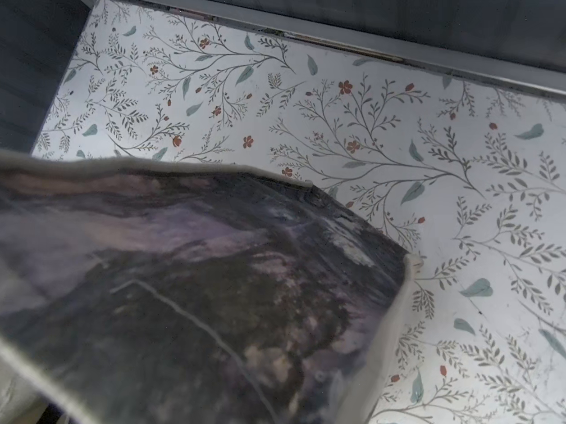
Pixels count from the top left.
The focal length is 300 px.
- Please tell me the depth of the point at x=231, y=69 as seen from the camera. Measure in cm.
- Roughly 45.7 cm from the viewpoint.
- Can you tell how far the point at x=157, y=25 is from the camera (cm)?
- The camera is 53.0 cm from the point at x=157, y=25.
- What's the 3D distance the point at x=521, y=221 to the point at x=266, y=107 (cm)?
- roughly 33.0 cm
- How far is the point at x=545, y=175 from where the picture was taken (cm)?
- Its depth is about 27.6 cm.
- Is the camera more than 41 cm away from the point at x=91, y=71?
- yes
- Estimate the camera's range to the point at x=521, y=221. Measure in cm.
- Looks like 27.8 cm.
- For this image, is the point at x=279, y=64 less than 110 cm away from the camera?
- yes
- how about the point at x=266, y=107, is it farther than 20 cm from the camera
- yes
